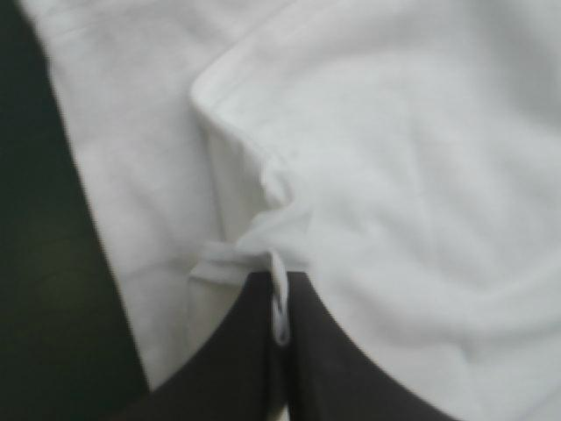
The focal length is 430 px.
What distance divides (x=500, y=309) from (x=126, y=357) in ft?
0.48

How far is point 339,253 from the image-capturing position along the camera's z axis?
0.512 feet

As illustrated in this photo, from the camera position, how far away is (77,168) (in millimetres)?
153

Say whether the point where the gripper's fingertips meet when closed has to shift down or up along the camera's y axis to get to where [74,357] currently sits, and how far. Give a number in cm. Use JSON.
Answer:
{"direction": "down", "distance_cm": 3.2}

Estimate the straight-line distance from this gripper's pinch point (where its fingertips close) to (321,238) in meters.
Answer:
0.04

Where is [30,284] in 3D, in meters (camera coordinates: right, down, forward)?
(-0.089, 0.035, 0.159)

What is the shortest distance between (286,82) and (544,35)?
0.10m

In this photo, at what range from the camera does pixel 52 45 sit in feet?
0.47

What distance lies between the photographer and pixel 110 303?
16.3 centimetres

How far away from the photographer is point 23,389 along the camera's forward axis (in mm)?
165

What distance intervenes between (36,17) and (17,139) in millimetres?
41

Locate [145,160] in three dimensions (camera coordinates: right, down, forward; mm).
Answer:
(-47, -10, 155)

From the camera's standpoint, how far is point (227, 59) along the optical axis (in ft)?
0.49

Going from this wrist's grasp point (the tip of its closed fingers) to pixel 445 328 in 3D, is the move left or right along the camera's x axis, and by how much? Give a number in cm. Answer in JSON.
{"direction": "right", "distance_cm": 6.2}

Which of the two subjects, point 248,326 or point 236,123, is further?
point 236,123

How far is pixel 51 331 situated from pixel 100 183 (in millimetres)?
59

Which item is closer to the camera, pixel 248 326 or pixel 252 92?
pixel 248 326

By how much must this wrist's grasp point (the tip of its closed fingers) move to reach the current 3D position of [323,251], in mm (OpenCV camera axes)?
(15, -9, 35)

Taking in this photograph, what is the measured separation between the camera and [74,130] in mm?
151

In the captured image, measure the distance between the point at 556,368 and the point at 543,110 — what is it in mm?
105

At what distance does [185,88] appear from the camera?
0.500 feet

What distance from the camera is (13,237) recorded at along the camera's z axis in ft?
0.51

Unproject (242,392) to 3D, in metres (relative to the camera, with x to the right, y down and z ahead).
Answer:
(-0.005, 0.030, 0.065)

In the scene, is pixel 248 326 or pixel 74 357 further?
pixel 74 357

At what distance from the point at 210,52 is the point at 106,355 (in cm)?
11.9
